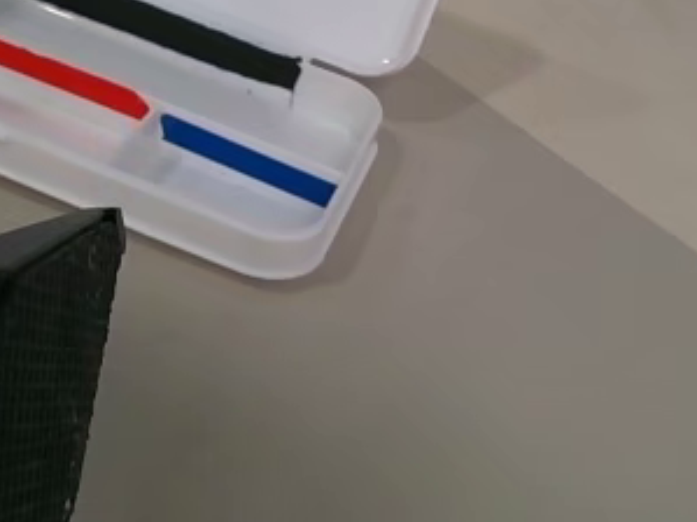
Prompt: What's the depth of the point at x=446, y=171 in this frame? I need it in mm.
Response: 323 mm

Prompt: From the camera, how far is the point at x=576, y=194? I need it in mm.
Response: 335 mm

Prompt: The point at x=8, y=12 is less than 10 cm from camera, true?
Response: no

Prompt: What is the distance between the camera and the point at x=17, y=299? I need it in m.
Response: 0.074 m

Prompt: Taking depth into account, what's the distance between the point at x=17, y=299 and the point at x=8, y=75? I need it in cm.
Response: 22.9 cm

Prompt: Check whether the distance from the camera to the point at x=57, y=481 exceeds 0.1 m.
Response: no

